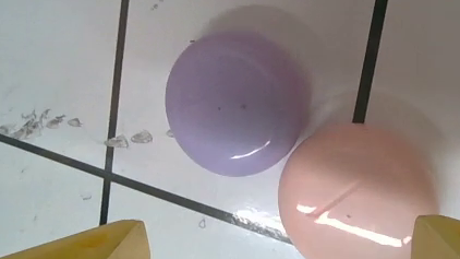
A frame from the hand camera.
Looking at this photo directly, which side of the picture is the pale pink round case seen at (355, 185) on, left or right?
Right
Which way, left or right, should the pale pink round case seen at (355, 185) be pushed, as seen from the camera, to bring it to the middle of the picture?
Left
